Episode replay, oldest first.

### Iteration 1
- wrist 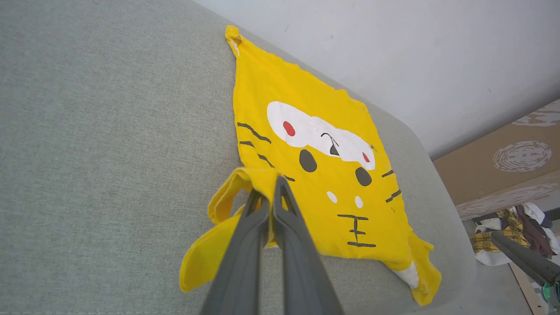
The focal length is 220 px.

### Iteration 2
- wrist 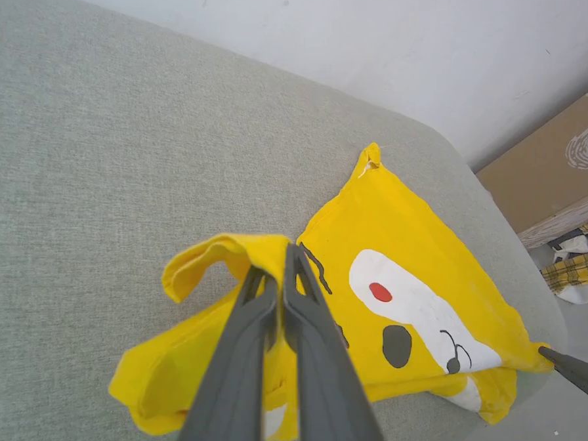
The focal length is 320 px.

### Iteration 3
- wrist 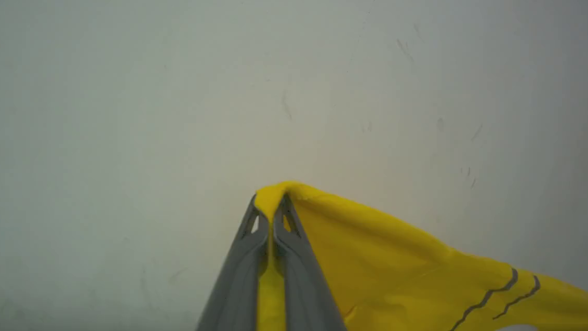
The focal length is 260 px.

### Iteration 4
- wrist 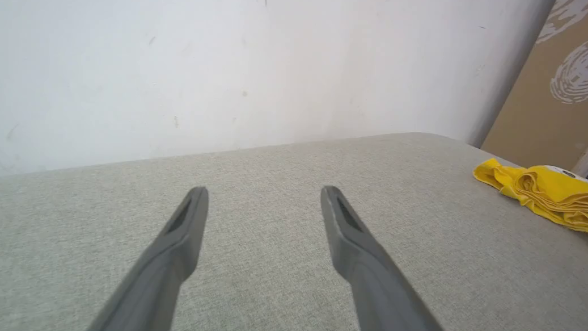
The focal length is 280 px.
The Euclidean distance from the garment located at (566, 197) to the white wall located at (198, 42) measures 518 millimetres.
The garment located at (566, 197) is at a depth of 325 millimetres.
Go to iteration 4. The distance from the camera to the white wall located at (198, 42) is 421 millimetres.
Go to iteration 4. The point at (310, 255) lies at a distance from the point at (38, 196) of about 244 millimetres.
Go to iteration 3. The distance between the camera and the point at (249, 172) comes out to 292 millimetres.
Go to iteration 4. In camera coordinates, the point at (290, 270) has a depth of 199 millimetres.
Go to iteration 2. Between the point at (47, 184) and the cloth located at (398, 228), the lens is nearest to the point at (47, 184).
